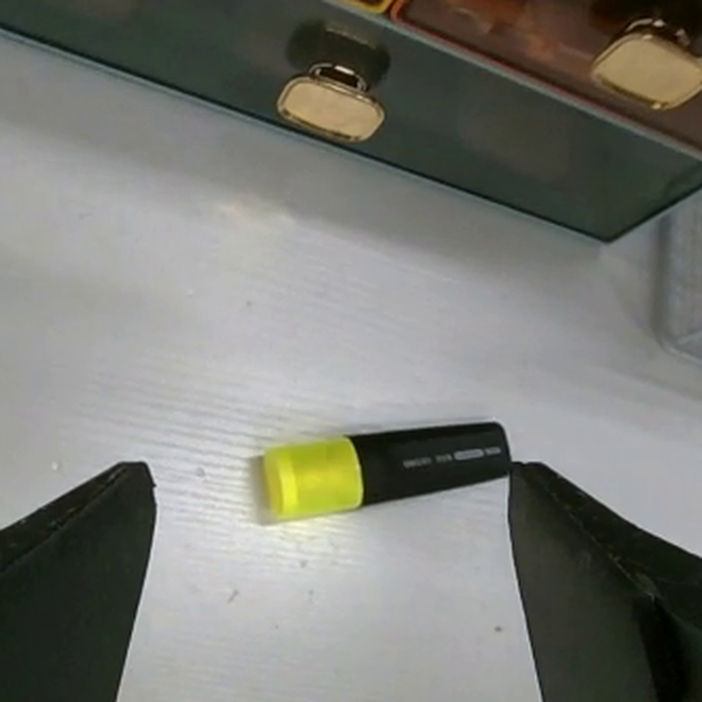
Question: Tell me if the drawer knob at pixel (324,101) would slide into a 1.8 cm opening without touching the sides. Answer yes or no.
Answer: No.

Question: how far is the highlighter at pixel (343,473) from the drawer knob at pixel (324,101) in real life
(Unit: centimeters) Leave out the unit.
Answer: 13.7

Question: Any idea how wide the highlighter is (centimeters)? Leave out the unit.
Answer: 2.6

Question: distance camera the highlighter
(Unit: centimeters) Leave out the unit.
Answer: 29.9

